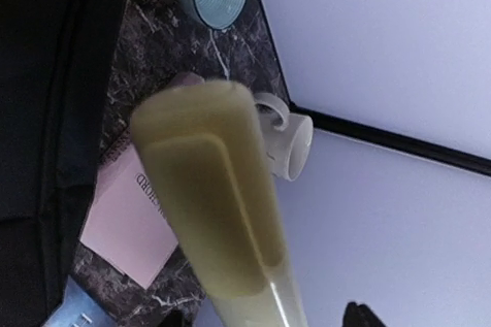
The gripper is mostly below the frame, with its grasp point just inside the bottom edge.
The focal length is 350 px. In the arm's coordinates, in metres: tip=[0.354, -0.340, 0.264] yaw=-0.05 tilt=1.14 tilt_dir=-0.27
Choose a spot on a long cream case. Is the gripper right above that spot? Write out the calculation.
Long cream case: at (223, 217)
Spot straight below the gripper: (269, 323)
Offset right in the picture ≈ -0.007 m
Offset up in the picture ≈ 0.051 m
Picture right, in the arm's axes = (cos(yaw), sin(yaw)) = (cos(-0.05), sin(-0.05)) = (0.999, -0.050)
Picture up, in the arm's axes = (-sin(yaw), cos(yaw)) = (0.050, 0.999)
Move = offset right × picture right + offset up × picture up = -0.007 × (0.999, -0.050) + 0.051 × (0.050, 0.999) = (-0.004, 0.051) m
New position = tip + move = (0.354, -0.340) + (-0.004, 0.051) = (0.350, -0.289) m
Distance to move = √((-0.004)² + 0.051²) = 0.051 m
Lined up (within 0.02 m)? 0.051 ≥ 0.02, so no
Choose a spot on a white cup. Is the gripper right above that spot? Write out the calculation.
White cup: at (287, 144)
Spot straight below the gripper: (269, 323)
Offset right in the picture ≈ 0.293 m
Offset up in the picture ≈ -0.172 m, after correcting for the viewing angle (in raw pixels, the point is above the landing spot)
Picture right, in the arm's axes = (cos(yaw), sin(yaw)) = (cos(-0.05), sin(-0.05)) = (0.999, -0.050)
Picture up, in the arm's axes = (-sin(yaw), cos(yaw)) = (0.050, 0.999)
Move = offset right × picture right + offset up × picture up = 0.293 × (0.999, -0.050) + (-0.172) × (0.050, 0.999) = (0.284, -0.186) m
New position = tip + move = (0.354, -0.340) + (0.284, -0.186) = (0.638, -0.526) m
Distance to move = √(0.284² + (-0.186)²) = 0.339 m
Lined up (within 0.02 m)? 0.339 ≥ 0.02, so no
